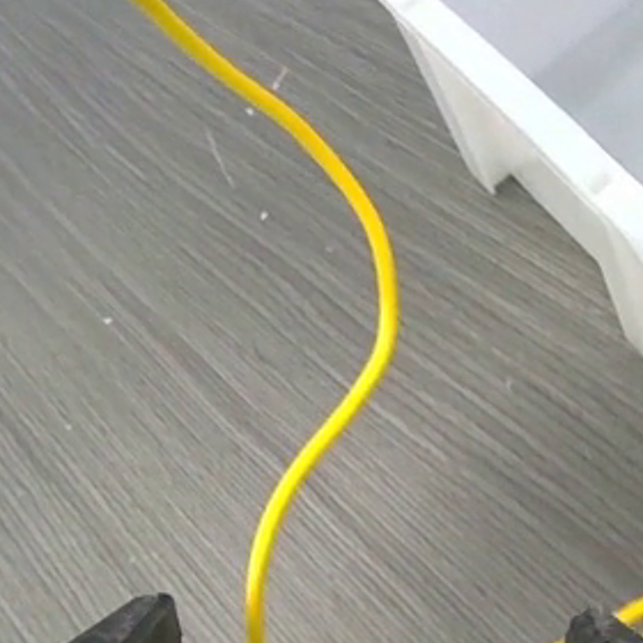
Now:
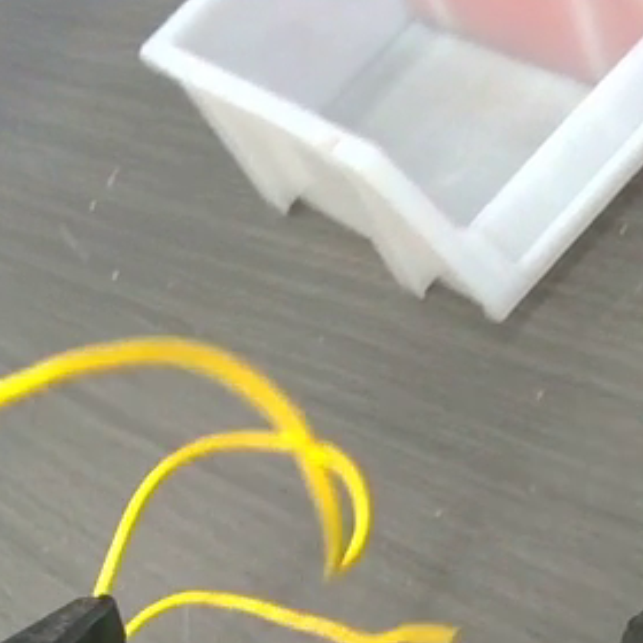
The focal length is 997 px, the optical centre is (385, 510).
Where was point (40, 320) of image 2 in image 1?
[166, 251]
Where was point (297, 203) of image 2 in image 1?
[507, 183]
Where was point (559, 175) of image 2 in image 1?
out of view
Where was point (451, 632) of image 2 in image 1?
out of view
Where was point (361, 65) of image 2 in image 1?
[625, 0]
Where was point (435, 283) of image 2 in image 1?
out of view
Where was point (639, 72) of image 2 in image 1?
out of view
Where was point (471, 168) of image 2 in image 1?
out of view
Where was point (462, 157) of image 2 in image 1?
out of view
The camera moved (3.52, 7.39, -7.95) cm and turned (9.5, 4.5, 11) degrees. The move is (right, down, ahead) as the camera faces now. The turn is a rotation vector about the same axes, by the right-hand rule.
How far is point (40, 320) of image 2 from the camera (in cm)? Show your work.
Match in image 1: (166, 251)
Lens distortion: small
Corrected for the turn = (166, 251) rotated by (-9.5, -4.5, -11) degrees = (59, 470)
Shift in y = 470 - 320 = 150 px
Pixels from centre = 470 - 510 = -40 px
Depth = (focal length * move down - pixels from centre * move ahead) / shift = (997 * 7.39 - (-40) * (-7.95)) / 150 = (7367.83 - 318) / 150 = 7049.83 / 150 = 47.0 cm
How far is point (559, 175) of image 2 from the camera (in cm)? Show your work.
Match in image 1: out of view, so can't triangulate
Depth ~ 32.2 cm
